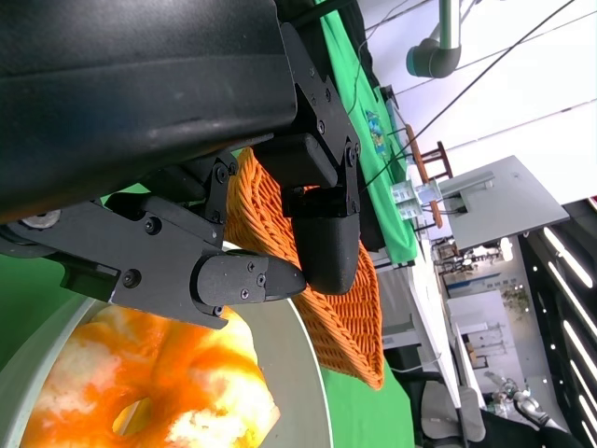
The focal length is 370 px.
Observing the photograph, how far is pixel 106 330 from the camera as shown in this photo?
162 mm

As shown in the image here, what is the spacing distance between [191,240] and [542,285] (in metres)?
5.521

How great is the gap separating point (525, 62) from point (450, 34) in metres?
0.738

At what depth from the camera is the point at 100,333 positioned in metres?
0.160

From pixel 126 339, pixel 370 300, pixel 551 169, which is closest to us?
pixel 126 339

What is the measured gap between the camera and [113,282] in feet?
0.263

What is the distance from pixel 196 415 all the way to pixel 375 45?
1.861 meters

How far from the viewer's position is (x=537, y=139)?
198.3 cm

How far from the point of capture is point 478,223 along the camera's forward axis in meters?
1.350

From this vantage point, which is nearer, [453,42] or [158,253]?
[158,253]

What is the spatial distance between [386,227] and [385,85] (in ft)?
3.776

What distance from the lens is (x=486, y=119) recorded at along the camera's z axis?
1.943 m

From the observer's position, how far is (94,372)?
0.500ft

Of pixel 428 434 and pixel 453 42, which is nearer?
pixel 453 42

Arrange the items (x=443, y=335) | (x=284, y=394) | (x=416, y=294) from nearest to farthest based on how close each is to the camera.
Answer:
(x=284, y=394), (x=416, y=294), (x=443, y=335)

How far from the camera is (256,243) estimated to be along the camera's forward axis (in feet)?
0.884

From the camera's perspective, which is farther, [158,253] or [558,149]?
[558,149]

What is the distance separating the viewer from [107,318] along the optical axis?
166 millimetres

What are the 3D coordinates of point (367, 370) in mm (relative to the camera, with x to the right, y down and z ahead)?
(63, 148, 372)

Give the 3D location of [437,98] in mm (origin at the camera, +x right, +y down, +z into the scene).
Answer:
(693, -664, 1908)

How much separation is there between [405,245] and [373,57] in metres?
1.154

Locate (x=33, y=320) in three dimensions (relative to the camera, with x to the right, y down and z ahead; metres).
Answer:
(-0.144, 0.051, 0.190)
